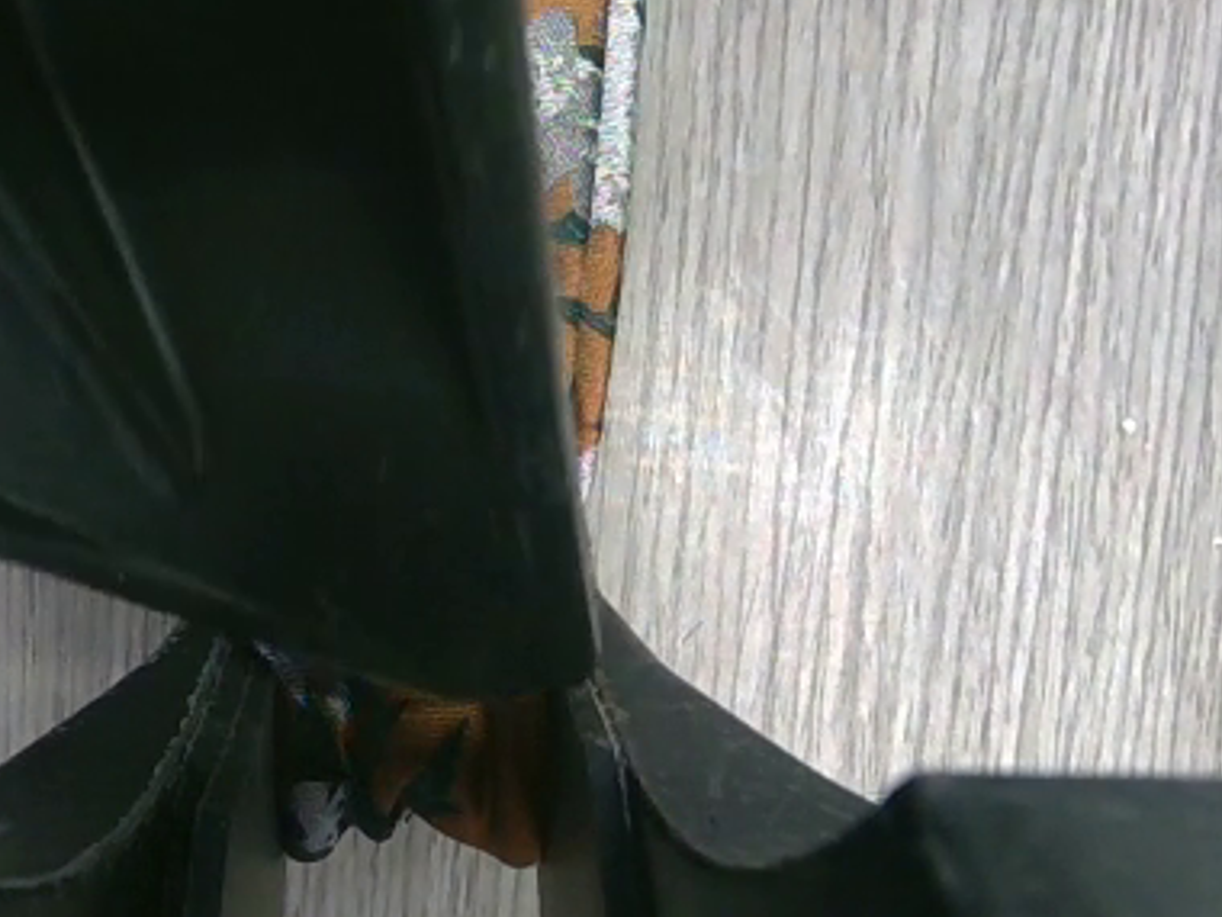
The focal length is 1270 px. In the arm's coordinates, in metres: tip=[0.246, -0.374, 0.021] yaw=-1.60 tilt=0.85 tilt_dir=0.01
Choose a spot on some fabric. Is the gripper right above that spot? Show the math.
Fabric: at (377, 754)
Going straight down, the gripper lands at: (414, 586)
Gap right in the image ≈ -0.003 m
Gap up in the image ≈ -0.015 m
Image right, in the arm's axes = (cos(yaw), sin(yaw)) = (cos(-1.60), sin(-1.60)) = (-0.029, -1.000)
Image up, in the arm's axes = (-sin(yaw), cos(yaw)) = (1.000, -0.029)
Move = gap right · image right + gap up · image up = -0.003 · (-0.029, -1.000) + (-0.015) · (1.000, -0.029) = (-0.015, 0.003) m
Goal = tip + move = (0.246, -0.374) + (-0.015, 0.003) = (0.231, -0.371) m
Distance to move = √((-0.015)² + 0.003²) = 0.015 m
Lined up (within 0.02 m)? 0.015 < 0.02, so yes
